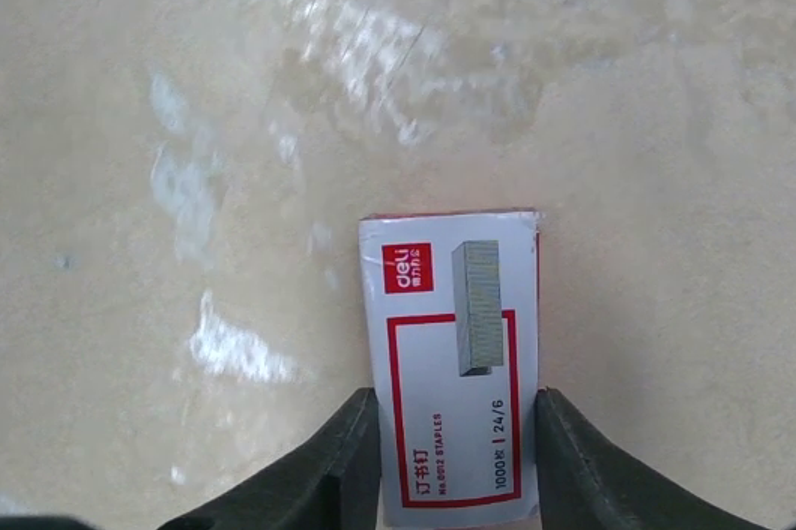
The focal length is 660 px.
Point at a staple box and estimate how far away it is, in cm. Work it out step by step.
Position in the image: (454, 368)
Opposite edges: (447, 215), (462, 527)
Span in the image = √((462 − 447)² + (527 − 215)²) = 312 px
Actual span ≈ 6.7 cm
Distance = focal length × actual span / span in the image = 660 × 6.7 / 312 = 14.2 cm
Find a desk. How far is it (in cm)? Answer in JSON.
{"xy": [44, 188], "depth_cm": 13.9}
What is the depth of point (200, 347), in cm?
14.9
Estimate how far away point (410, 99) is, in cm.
14.2
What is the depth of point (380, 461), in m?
0.131
